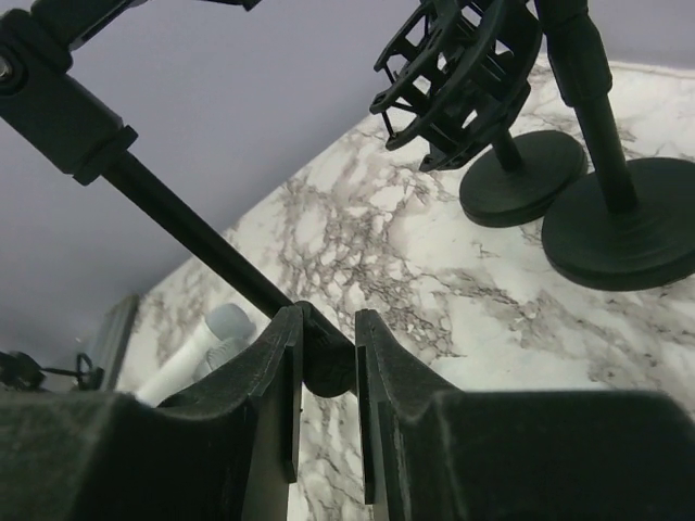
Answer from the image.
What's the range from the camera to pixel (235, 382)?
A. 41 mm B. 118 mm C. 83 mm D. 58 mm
C.
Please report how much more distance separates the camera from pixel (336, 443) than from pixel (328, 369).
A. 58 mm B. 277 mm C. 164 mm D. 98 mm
C.
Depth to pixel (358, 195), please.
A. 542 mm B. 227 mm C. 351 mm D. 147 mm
A.
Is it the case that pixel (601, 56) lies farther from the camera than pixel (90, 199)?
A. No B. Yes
A.
